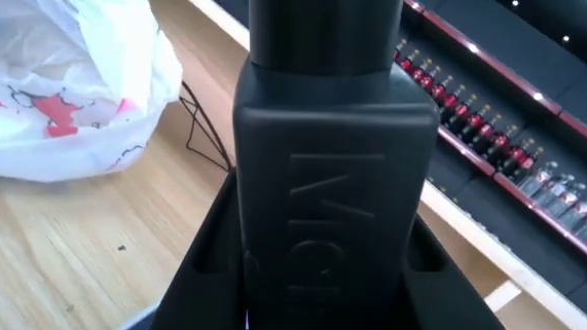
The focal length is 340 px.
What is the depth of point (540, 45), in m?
1.88
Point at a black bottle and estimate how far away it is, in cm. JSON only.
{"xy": [335, 113], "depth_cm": 5.4}
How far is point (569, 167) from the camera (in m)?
1.84
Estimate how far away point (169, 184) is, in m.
0.38
